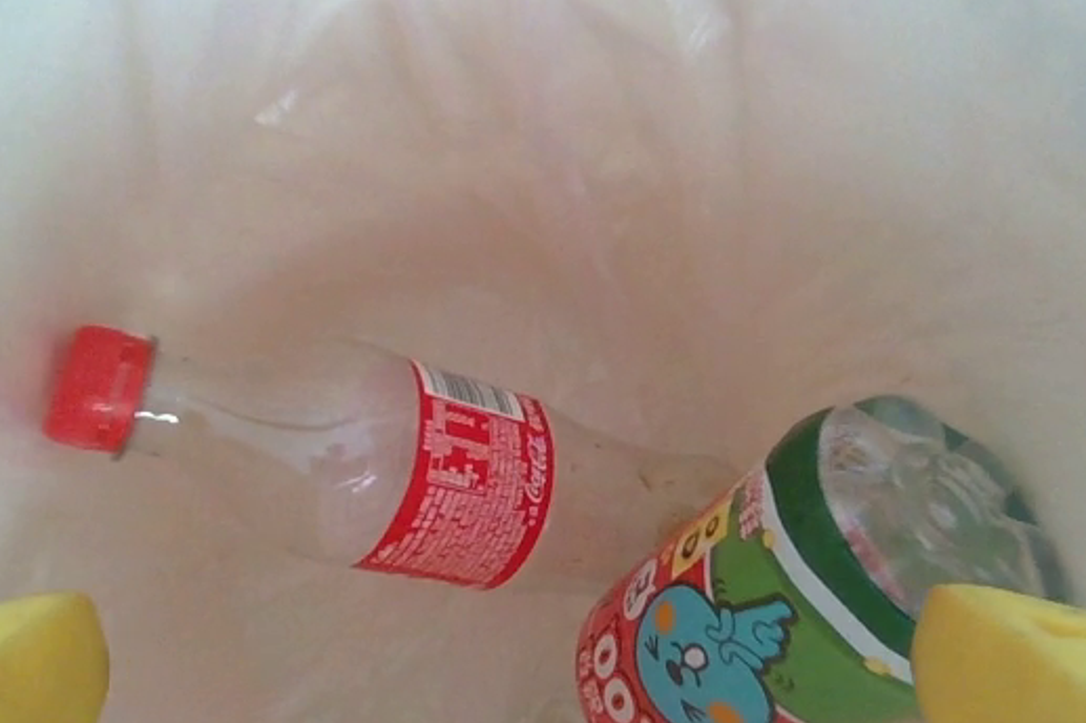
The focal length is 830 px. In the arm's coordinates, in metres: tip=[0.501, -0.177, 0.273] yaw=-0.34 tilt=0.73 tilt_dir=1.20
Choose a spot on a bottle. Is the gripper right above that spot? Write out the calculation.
Bottle: pixel (379, 461)
Going straight down, the gripper lands at: (487, 589)
Offset right in the picture ≈ -0.027 m
Offset up in the picture ≈ 0.033 m
Picture right, in the arm's axes = (cos(yaw), sin(yaw)) = (cos(-0.34), sin(-0.34)) = (0.943, -0.333)
Picture up, in the arm's axes = (-sin(yaw), cos(yaw)) = (0.333, 0.943)
Move = offset right * picture right + offset up * picture up = -0.027 * (0.943, -0.333) + 0.033 * (0.333, 0.943) = (-0.014, 0.040) m
New position = tip + move = (0.501, -0.177) + (-0.014, 0.040) = (0.487, -0.137) m
Length of the move = sqrt((-0.014)^2 + 0.040^2) = 0.042 m
Lined up (within 0.02 m)? 0.042 >= 0.02, so no
